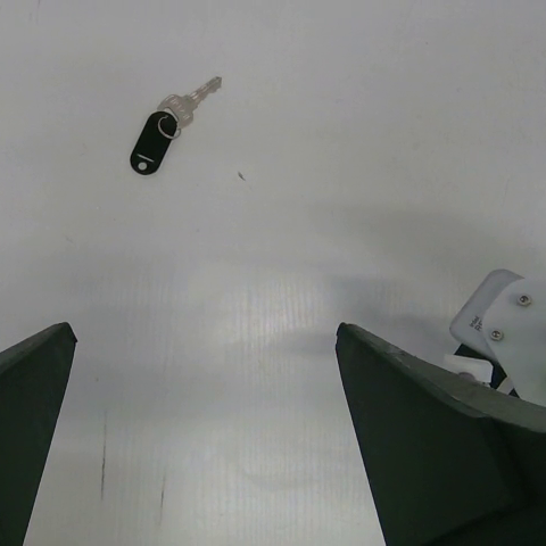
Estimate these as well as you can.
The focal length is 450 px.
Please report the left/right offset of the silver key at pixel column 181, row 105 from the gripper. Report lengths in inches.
left 0.7 in
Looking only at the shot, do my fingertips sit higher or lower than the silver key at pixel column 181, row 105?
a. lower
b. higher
a
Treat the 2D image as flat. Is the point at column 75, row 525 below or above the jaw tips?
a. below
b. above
a
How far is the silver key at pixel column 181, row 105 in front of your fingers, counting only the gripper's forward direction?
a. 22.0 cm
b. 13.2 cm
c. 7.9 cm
a
